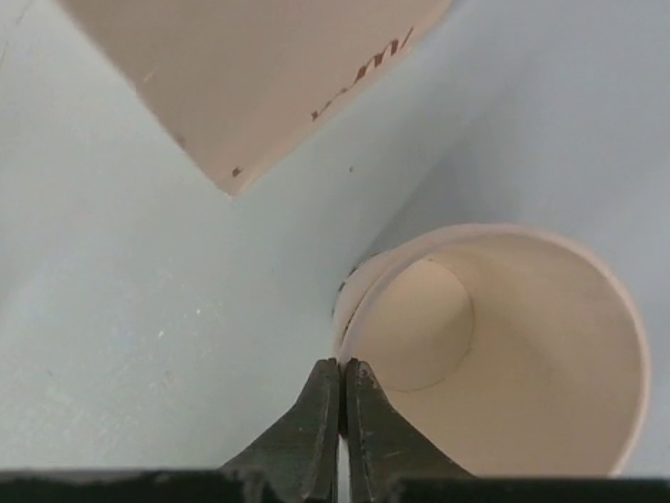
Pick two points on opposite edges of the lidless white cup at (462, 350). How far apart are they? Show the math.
Physical size ≈ 8.7 cm
Edge pixels: (334, 350), (647, 350)
Apparent size = 647 - 334 = 313 px
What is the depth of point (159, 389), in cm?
26.3
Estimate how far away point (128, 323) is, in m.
0.258
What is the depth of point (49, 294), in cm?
25.2
